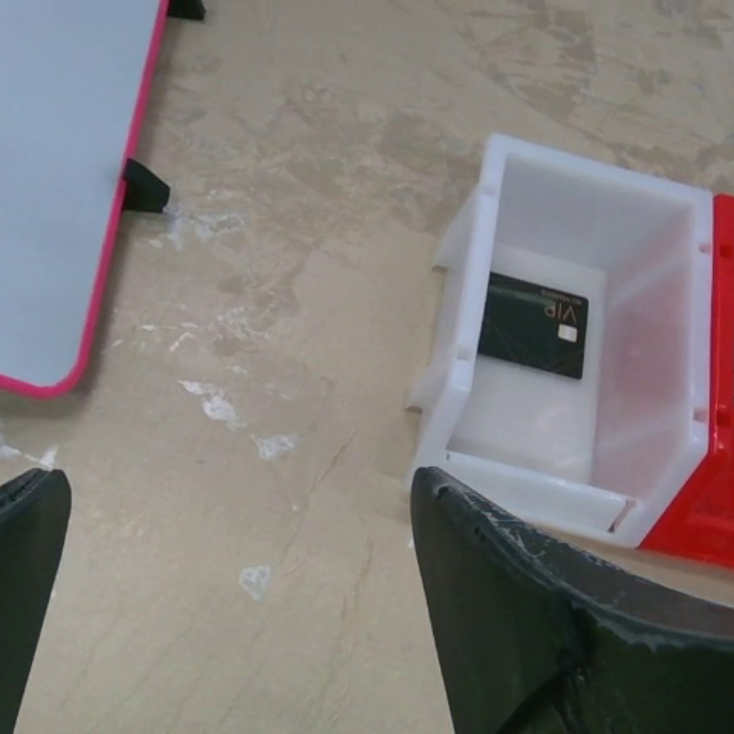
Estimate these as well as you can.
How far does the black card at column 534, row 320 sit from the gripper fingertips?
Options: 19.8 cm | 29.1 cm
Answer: 29.1 cm
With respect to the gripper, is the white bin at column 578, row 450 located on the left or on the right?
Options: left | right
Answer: right
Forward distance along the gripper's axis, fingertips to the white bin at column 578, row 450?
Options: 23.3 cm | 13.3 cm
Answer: 13.3 cm
